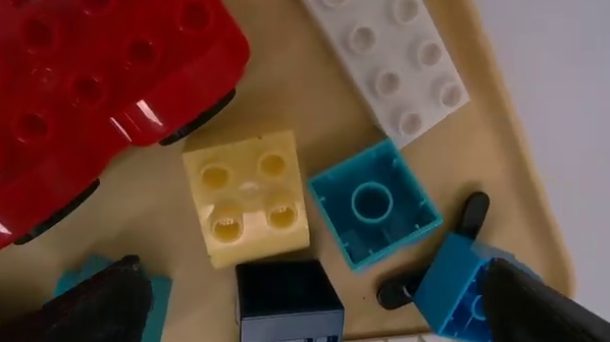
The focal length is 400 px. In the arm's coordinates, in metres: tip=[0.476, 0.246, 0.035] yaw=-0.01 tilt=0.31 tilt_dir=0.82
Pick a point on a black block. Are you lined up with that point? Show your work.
Black block: pixel (290, 305)
Going straight down, the gripper lands at: (291, 222)
Gap right in the picture: about -0.002 m
Gap up in the picture: about -0.026 m
Picture right, in the arm's axes = (cos(yaw), sin(yaw)) = (cos(-0.01), sin(-0.01)) = (1.000, -0.010)
Picture up, in the arm's axes = (-sin(yaw), cos(yaw)) = (0.010, 1.000)
Move = gap right * picture right + gap up * picture up = -0.002 * (1.000, -0.010) + (-0.026) * (0.010, 1.000) = (-0.002, -0.026) m
New position = tip + move = (0.476, 0.246) + (-0.002, -0.026) = (0.474, 0.220) m
Distance to move = sqrt((-0.002)^2 + (-0.026)^2) = 0.026 m
Lined up (within 0.02 m)? 0.026 >= 0.02, so no
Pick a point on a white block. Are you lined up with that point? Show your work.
White block: pixel (386, 42)
Going straight down, the gripper lands at: (291, 222)
Gap right in the picture: about 0.033 m
Gap up in the picture: about 0.055 m
Picture right, in the arm's axes = (cos(yaw), sin(yaw)) = (cos(-0.01), sin(-0.01)) = (1.000, -0.010)
Picture up, in the arm's axes = (-sin(yaw), cos(yaw)) = (0.010, 1.000)
Move = gap right * picture right + gap up * picture up = 0.033 * (1.000, -0.010) + 0.055 * (0.010, 1.000) = (0.034, 0.055) m
New position = tip + move = (0.476, 0.246) + (0.034, 0.055) = (0.510, 0.301) m
Distance to move = sqrt(0.034^2 + 0.055^2) = 0.065 m
Lined up (within 0.02 m)? 0.065 >= 0.02, so no
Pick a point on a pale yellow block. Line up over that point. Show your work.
Pale yellow block: pixel (260, 228)
Going straight down, the gripper lands at: (291, 222)
Gap right in the picture: about -0.010 m
Gap up in the picture: about -0.001 m
Picture right, in the arm's axes = (cos(yaw), sin(yaw)) = (cos(-0.01), sin(-0.01)) = (1.000, -0.010)
Picture up, in the arm's axes = (-sin(yaw), cos(yaw)) = (0.010, 1.000)
Move = gap right * picture right + gap up * picture up = -0.010 * (1.000, -0.010) + (-0.001) * (0.010, 1.000) = (-0.010, -0.001) m
New position = tip + move = (0.476, 0.246) + (-0.010, -0.001) = (0.466, 0.245) m
Distance to move = sqrt((-0.010)^2 + (-0.001)^2) = 0.010 m
Already lined up (within 0.02 m)? 0.010 < 0.02, so yes
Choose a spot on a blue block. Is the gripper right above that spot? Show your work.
Blue block: pixel (462, 286)
Going straight down, the gripper lands at: (291, 222)
Gap right in the picture: about 0.059 m
Gap up in the picture: about -0.028 m
Picture right, in the arm's axes = (cos(yaw), sin(yaw)) = (cos(-0.01), sin(-0.01)) = (1.000, -0.010)
Picture up, in the arm's axes = (-sin(yaw), cos(yaw)) = (0.010, 1.000)
Move = gap right * picture right + gap up * picture up = 0.059 * (1.000, -0.010) + (-0.028) * (0.010, 1.000) = (0.059, -0.029) m
New position = tip + move = (0.476, 0.246) + (0.059, -0.029) = (0.535, 0.217) m
Distance to move = sqrt(0.059^2 + (-0.029)^2) = 0.066 m
Lined up (within 0.02 m)? 0.066 >= 0.02, so no
